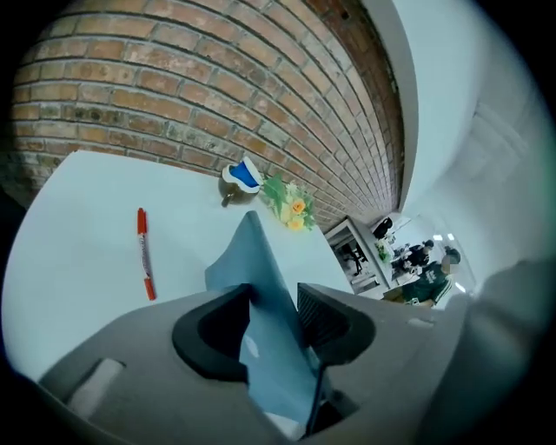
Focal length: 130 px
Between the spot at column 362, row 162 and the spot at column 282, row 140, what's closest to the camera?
the spot at column 282, row 140

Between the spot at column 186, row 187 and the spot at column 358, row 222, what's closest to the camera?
the spot at column 186, row 187

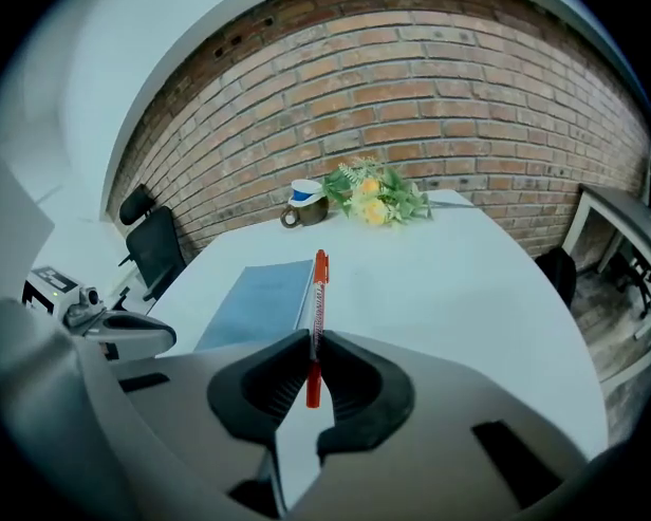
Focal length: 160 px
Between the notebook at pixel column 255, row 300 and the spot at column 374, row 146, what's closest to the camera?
the notebook at pixel column 255, row 300

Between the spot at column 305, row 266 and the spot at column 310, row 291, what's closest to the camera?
the spot at column 310, row 291

